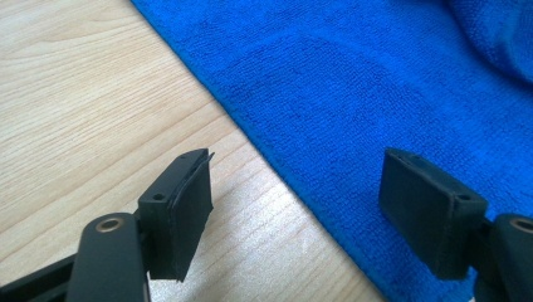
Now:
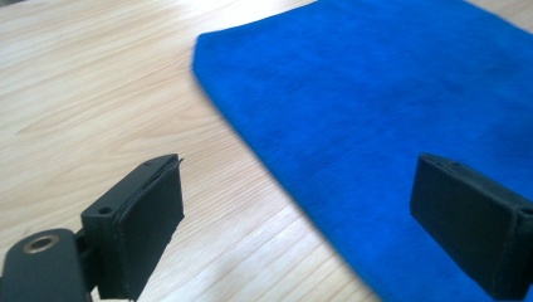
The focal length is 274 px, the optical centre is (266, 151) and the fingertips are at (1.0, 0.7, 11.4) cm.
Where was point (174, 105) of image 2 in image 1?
[87, 7]
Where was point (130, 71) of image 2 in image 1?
out of view
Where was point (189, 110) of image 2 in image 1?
[104, 12]
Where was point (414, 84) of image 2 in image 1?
out of view
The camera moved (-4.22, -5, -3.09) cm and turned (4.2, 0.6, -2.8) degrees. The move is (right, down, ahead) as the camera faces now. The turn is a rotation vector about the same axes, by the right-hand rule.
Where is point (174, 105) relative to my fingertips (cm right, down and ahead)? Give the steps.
Same point in image 1: (87, 7)
Lens distortion: small
Without the rotation = (87, 7) rotated by (-4.2, -0.6, 2.8) degrees = (96, 23)
Disparity in y = 23 − 105 = -82 px
Pixels from centre = 23 − 151 = -128 px
Depth = (focal length × move down − pixels from centre × move ahead) / disparity = (274 × (-5) − (-128) × (-3.09)) / (-82) = (-1370 − 395.52) / (-82) = -1765.52 / (-82) = 21.5 cm
Right of the camera = (x − centre x) × depth / focal length = (174 − 266) × 21.5 / 274 = -7.2 cm
Down from the camera = (y − centre y) × depth / focal length = (105 − 151) × 21.5 / 274 = -3.6 cm
Offset = (right, down, depth) − fingertips = (-7.2, -3.6, 21.5) − (1.0, 0.7, 11.4) = (-8.2, -4.3, 10.1) cm
Between the fingers? no
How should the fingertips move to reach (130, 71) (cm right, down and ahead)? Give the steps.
Same point in image 1: out of view, so can't triangulate
Depth by eye ≈ 23.3 cm
Right of the camera ≈ -11.8 cm
Down from the camera ≈ -6.9 cm
Offset = (right, down, depth) − fingertips = (-11.8, -6.9, 23.3) − (1.0, 0.7, 11.4) = (-12.8, -7.6, 11.9) cm
Between the fingers? no
